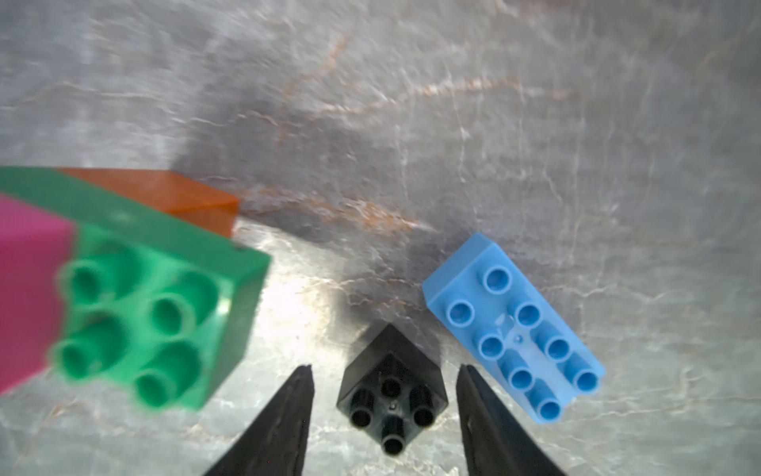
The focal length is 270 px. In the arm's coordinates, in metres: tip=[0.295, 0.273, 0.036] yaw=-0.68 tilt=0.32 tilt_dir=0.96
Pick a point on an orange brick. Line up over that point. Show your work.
Orange brick: pixel (196, 200)
Where the gripper would land: (384, 380)
Gap right in the image ≈ -0.062 m
Gap up in the image ≈ 0.059 m
Image right, in the arm's axes = (cos(yaw), sin(yaw)) = (cos(-0.68), sin(-0.68)) = (0.778, -0.629)
Image up, in the arm's axes = (-sin(yaw), cos(yaw)) = (0.629, 0.778)
Move = gap right × image right + gap up × image up = -0.062 × (0.778, -0.629) + 0.059 × (0.629, 0.778) = (-0.011, 0.085) m
Goal = tip + move = (0.295, 0.273) + (-0.011, 0.085) = (0.284, 0.358) m
Length of the move = √((-0.011)² + 0.085²) = 0.086 m
Lined up before the move (within 0.02 m)? 0.086 ≥ 0.02, so no
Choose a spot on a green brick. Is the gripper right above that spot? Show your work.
Green brick: pixel (159, 286)
Where the gripper would land: (384, 380)
Gap right in the image ≈ -0.046 m
Gap up in the image ≈ 0.045 m
Image right, in the arm's axes = (cos(yaw), sin(yaw)) = (cos(-0.68), sin(-0.68)) = (0.778, -0.629)
Image up, in the arm's axes = (-sin(yaw), cos(yaw)) = (0.629, 0.778)
Move = gap right × image right + gap up × image up = -0.046 × (0.778, -0.629) + 0.045 × (0.629, 0.778) = (-0.007, 0.064) m
Goal = tip + move = (0.295, 0.273) + (-0.007, 0.064) = (0.288, 0.337) m
Length of the move = √((-0.007)² + 0.064²) = 0.064 m
Lined up (within 0.02 m)? 0.064 ≥ 0.02, so no
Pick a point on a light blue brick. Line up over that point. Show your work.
Light blue brick: pixel (490, 306)
Where the gripper would land: (384, 380)
Gap right in the image ≈ 0.037 m
Gap up in the image ≈ 0.026 m
Image right, in the arm's axes = (cos(yaw), sin(yaw)) = (cos(-0.68), sin(-0.68)) = (0.778, -0.629)
Image up, in the arm's axes = (-sin(yaw), cos(yaw)) = (0.629, 0.778)
Move = gap right × image right + gap up × image up = 0.037 × (0.778, -0.629) + 0.026 × (0.629, 0.778) = (0.045, -0.003) m
Goal = tip + move = (0.295, 0.273) + (0.045, -0.003) = (0.340, 0.270) m
Length of the move = √(0.045² + (-0.003)²) = 0.045 m
Lined up before the move (within 0.02 m)? 0.045 ≥ 0.02, so no
